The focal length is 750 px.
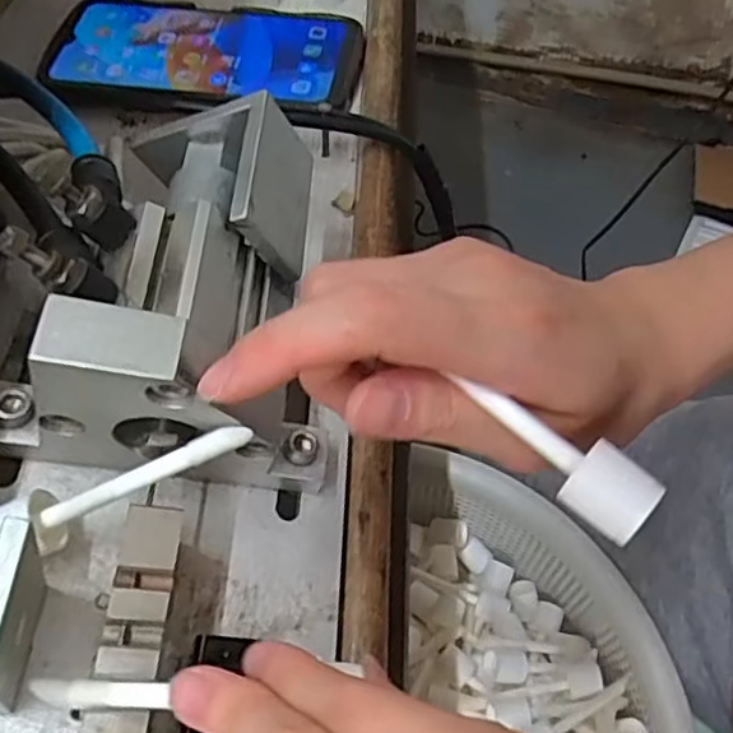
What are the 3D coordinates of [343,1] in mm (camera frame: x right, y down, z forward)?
(-13, -218, 445)

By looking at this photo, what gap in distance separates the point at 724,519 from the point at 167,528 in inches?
11.48

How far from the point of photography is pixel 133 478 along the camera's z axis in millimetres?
224

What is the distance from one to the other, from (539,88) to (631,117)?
19.3 centimetres

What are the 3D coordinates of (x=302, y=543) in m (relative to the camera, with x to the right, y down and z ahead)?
(-0.021, 0.061, 0.263)

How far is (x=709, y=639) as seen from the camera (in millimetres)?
394

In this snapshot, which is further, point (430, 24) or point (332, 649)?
point (430, 24)

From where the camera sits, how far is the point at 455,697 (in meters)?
0.427

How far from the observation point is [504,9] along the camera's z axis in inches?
55.02

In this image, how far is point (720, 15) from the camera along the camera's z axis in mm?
1230

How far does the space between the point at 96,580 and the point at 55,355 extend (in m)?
0.080

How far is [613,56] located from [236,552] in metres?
1.379

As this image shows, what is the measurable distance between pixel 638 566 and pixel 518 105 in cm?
125.8

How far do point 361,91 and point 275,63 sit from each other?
50 millimetres

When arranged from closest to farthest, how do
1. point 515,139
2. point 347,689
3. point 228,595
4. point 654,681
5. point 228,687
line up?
1. point 347,689
2. point 228,687
3. point 228,595
4. point 654,681
5. point 515,139

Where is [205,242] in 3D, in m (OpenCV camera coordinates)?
(-0.049, -0.038, 0.236)

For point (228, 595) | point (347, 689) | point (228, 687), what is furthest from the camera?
point (228, 595)

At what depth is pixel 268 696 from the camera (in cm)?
18.3

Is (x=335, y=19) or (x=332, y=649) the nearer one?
(x=332, y=649)

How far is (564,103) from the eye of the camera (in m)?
1.463

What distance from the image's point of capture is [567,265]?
1.488 m

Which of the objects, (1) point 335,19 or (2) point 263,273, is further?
(1) point 335,19

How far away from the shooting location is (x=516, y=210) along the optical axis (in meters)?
1.456
